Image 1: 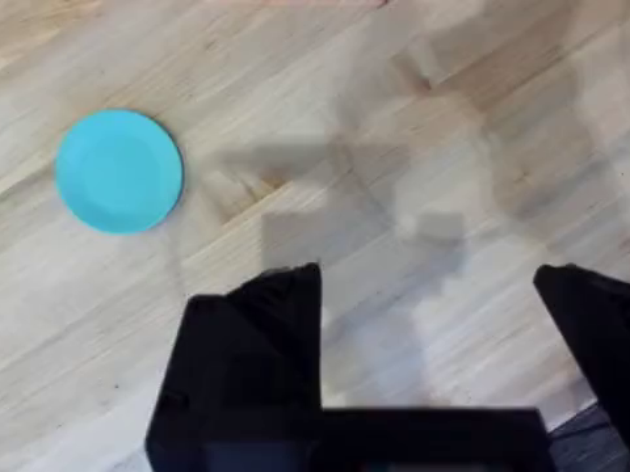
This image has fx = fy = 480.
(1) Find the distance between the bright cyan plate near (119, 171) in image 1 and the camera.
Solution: 449 millimetres
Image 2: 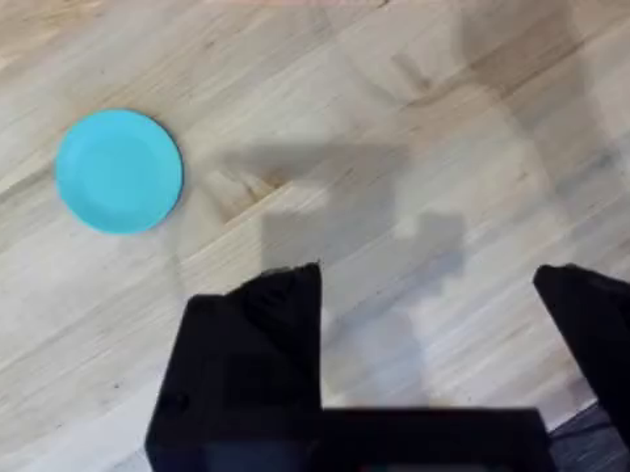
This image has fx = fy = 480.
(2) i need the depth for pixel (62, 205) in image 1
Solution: 454 millimetres
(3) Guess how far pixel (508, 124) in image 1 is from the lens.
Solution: 462 millimetres
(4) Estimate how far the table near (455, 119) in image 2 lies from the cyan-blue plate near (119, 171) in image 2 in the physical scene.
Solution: 324 millimetres
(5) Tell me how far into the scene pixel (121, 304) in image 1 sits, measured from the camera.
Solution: 462 millimetres
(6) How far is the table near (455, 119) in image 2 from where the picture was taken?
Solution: 460 millimetres
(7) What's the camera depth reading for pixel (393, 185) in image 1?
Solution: 463 millimetres
